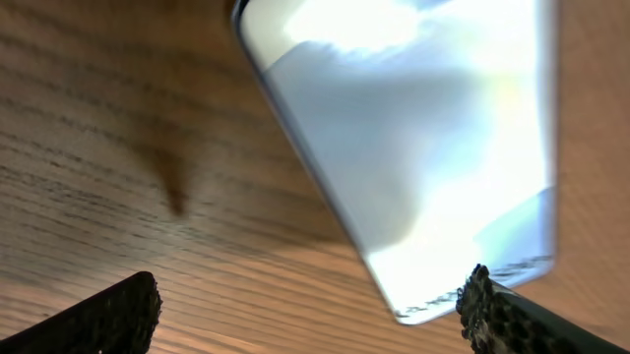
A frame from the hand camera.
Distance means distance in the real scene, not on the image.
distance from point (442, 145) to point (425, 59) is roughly 1.2in
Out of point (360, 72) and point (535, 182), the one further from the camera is point (535, 182).
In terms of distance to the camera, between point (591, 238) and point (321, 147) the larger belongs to point (591, 238).
